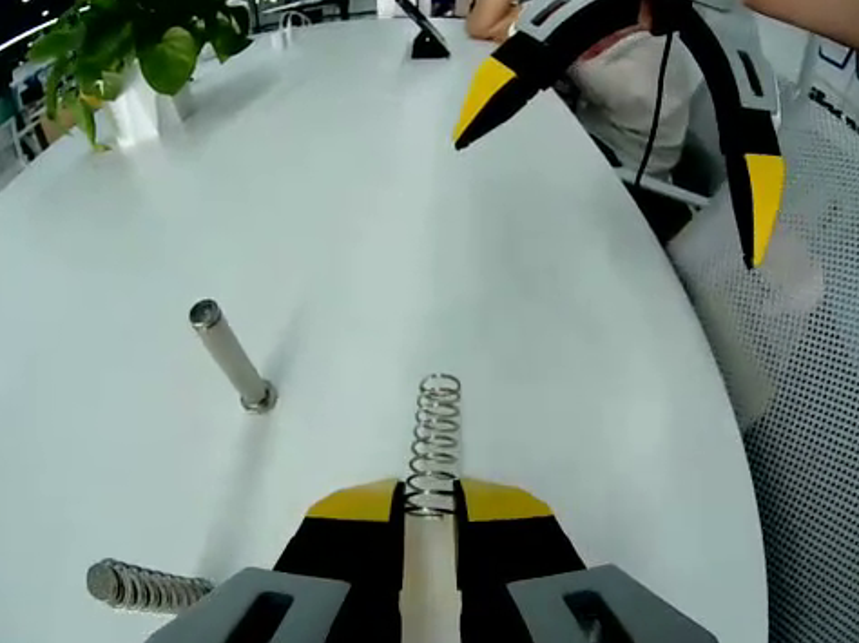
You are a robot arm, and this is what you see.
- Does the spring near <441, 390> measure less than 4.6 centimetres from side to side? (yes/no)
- Yes.
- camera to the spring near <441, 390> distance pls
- About 15.7 centimetres.
